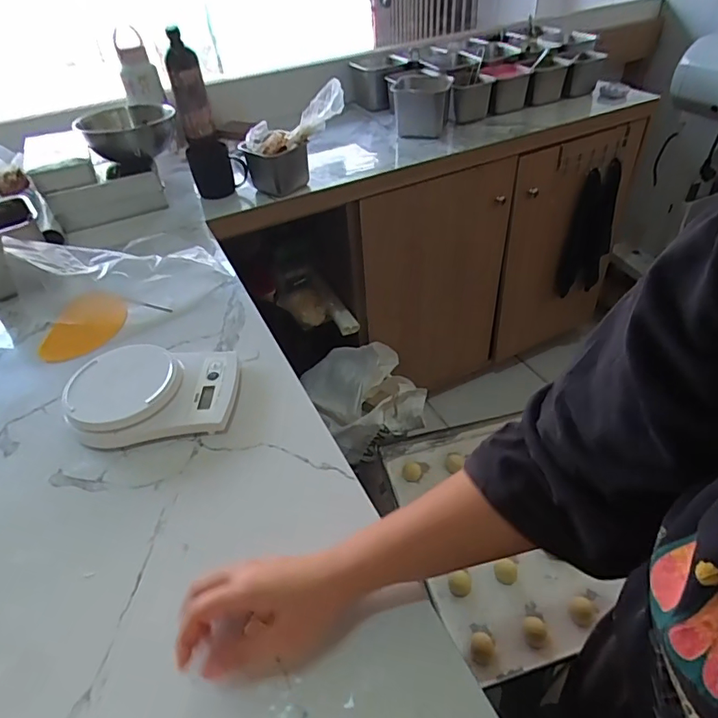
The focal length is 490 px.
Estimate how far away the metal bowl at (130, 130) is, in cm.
98.1
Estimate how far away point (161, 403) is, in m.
0.54
